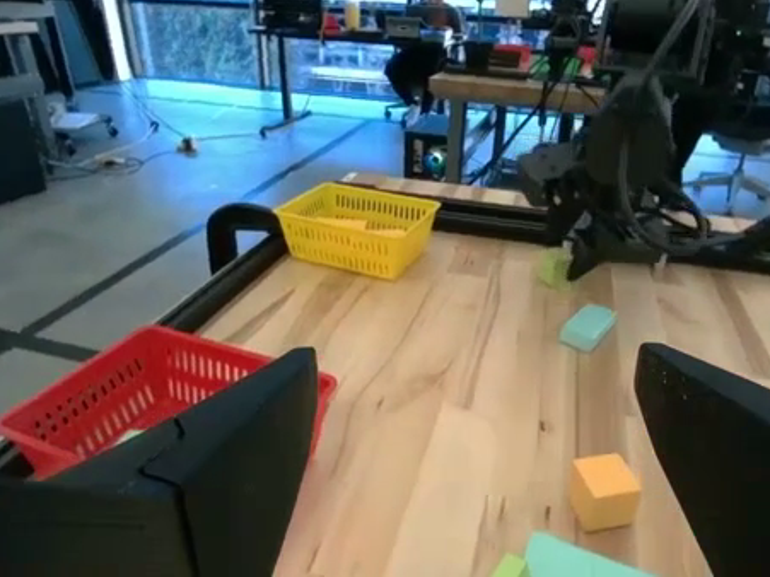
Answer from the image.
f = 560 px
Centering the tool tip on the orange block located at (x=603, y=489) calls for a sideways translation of 9.0 centimeters right.
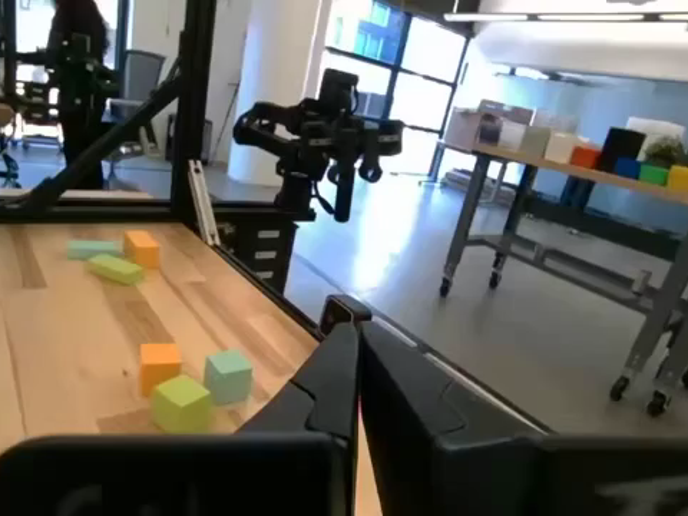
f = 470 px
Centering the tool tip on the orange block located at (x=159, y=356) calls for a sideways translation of 13.3 centimeters left.
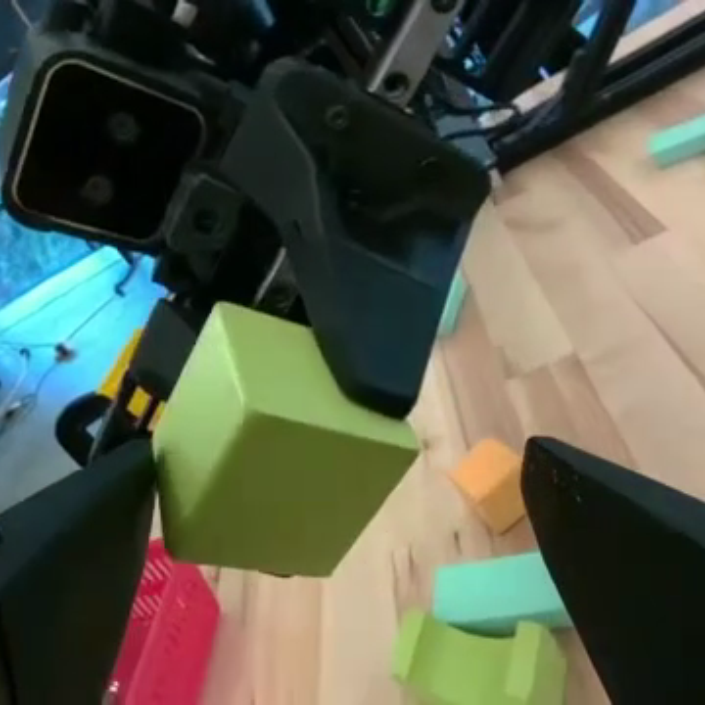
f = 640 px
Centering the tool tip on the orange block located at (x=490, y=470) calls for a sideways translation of 9.3 centimeters right.
